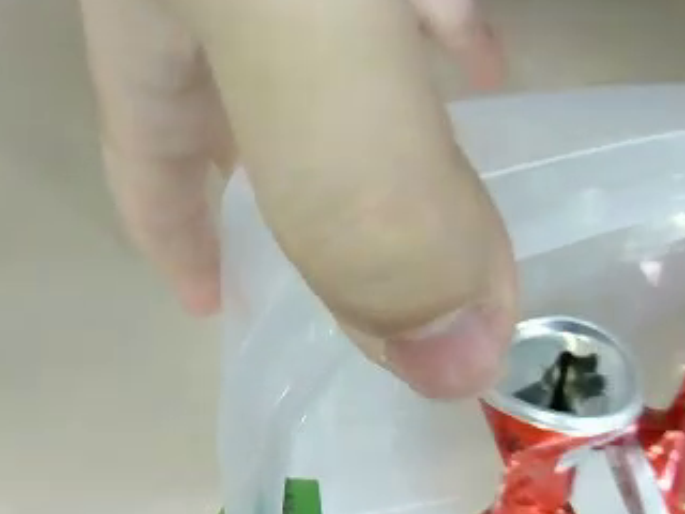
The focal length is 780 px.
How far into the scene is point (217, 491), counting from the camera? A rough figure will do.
0.36 metres
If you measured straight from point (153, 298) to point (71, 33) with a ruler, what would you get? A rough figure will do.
0.11 metres
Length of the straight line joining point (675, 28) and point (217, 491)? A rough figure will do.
0.32 metres
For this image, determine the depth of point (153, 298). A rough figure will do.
0.32 metres
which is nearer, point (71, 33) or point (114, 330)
point (71, 33)
